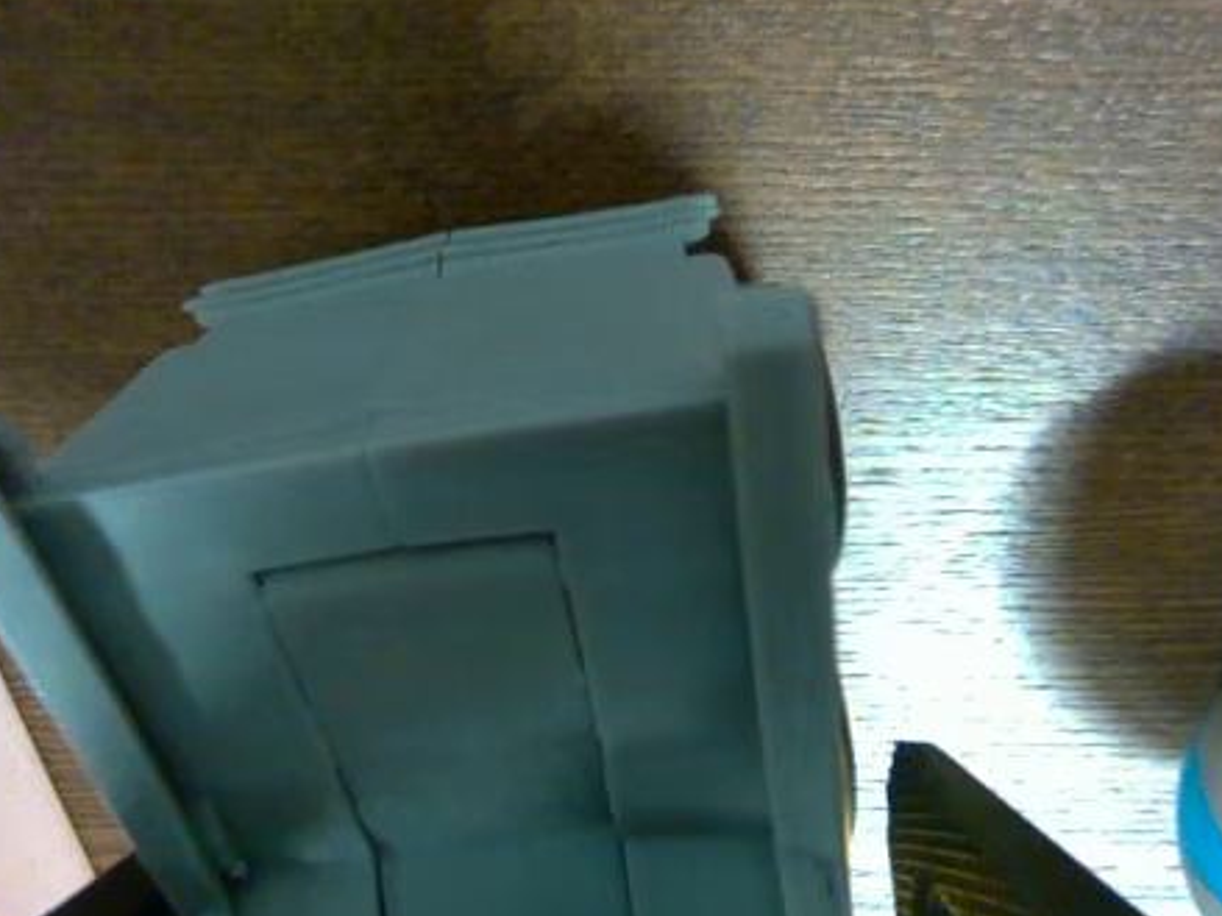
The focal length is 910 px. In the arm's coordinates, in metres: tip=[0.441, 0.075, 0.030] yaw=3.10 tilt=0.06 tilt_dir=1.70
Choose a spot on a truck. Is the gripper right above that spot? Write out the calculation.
Truck: pixel (502, 911)
Going straight down, the gripper lands at: (574, 584)
Offset right in the picture ~ -0.005 m
Offset up in the picture ~ 0.010 m, ignoring height (the point only appears below the landing spot because of the viewpoint)
Picture right, in the arm's axes = (cos(yaw), sin(yaw)) = (cos(3.10), sin(3.10)) = (-0.999, 0.042)
Picture up, in the arm's axes = (-sin(yaw), cos(yaw)) = (-0.042, -0.999)
Move = offset right * picture right + offset up * picture up = -0.005 * (-0.999, 0.042) + 0.010 * (-0.042, -0.999) = (0.005, -0.010) m
Target = tip + move = (0.441, 0.075) + (0.005, -0.010) = (0.446, 0.065) m
Length of the move = sqrt(0.005**2 + (-0.010)**2) = 0.011 m
Lined up (within 0.02 m)? 0.011 < 0.02, so yes
